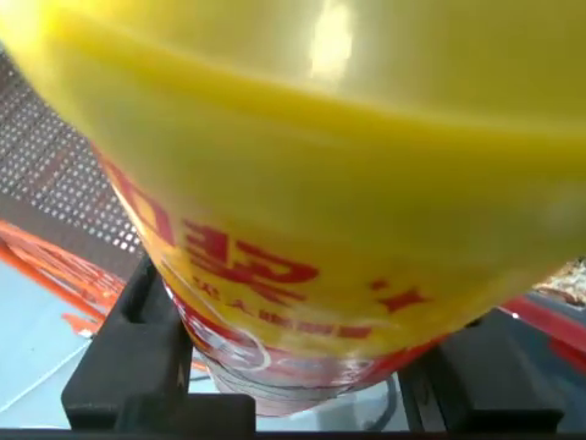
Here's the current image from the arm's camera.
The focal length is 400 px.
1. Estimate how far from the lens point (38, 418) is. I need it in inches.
40.6
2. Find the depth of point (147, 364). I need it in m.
0.069
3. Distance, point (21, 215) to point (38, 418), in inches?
36.2
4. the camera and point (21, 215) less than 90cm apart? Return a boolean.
True
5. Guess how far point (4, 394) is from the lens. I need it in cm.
107.6
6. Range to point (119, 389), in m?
0.064
